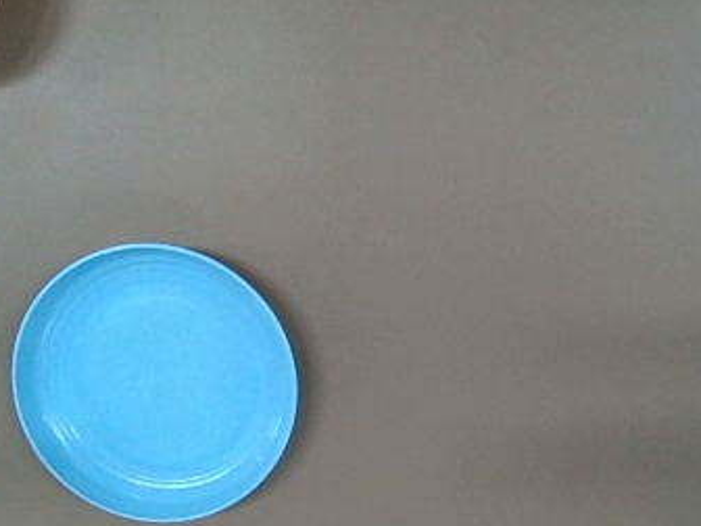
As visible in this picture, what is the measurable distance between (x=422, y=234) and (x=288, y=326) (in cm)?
11.3

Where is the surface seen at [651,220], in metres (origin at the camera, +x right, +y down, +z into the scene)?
(0.204, -0.029, 0.541)

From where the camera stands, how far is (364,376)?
567mm

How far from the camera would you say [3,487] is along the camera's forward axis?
1.956 ft

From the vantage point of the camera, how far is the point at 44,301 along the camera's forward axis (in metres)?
0.559

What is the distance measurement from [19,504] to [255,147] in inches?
12.52

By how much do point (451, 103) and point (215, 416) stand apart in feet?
0.894

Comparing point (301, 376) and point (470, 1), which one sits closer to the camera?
point (470, 1)

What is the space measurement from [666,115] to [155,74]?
341 mm

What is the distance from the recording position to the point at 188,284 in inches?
22.26

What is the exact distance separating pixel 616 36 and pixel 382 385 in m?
0.281

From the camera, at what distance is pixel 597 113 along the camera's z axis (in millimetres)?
536

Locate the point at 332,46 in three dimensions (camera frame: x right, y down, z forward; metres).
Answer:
(-0.011, -0.142, 0.544)

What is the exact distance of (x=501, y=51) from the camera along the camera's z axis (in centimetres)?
53.7

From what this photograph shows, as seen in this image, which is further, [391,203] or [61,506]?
[61,506]

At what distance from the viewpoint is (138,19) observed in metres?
0.552

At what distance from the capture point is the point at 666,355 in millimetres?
550

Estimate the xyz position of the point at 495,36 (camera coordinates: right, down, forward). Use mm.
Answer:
(95, -148, 536)

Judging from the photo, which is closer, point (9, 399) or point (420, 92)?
point (420, 92)

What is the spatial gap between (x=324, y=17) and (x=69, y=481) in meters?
0.369

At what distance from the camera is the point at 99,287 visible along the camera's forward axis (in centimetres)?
56.9
